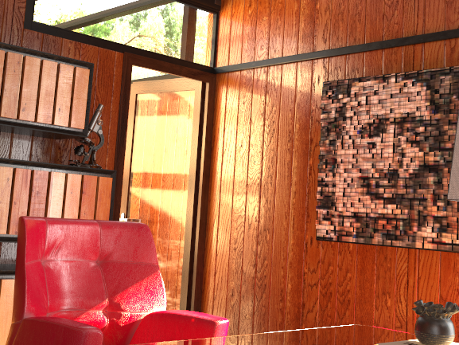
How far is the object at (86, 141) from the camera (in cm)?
375.4
